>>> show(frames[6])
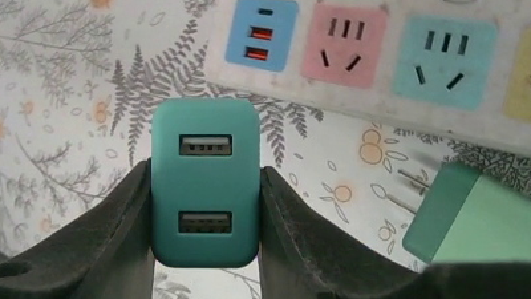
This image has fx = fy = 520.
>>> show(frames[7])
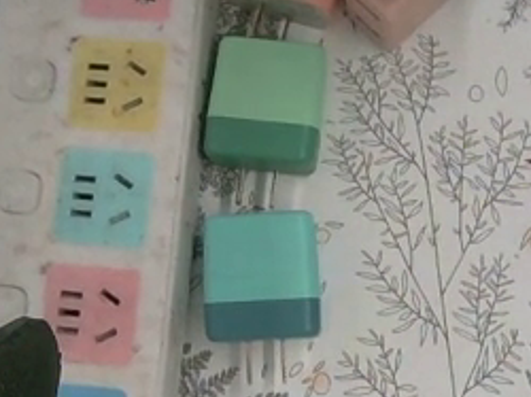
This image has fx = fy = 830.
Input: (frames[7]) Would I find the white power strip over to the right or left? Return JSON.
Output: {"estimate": "left"}
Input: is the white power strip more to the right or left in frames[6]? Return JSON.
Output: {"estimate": "right"}
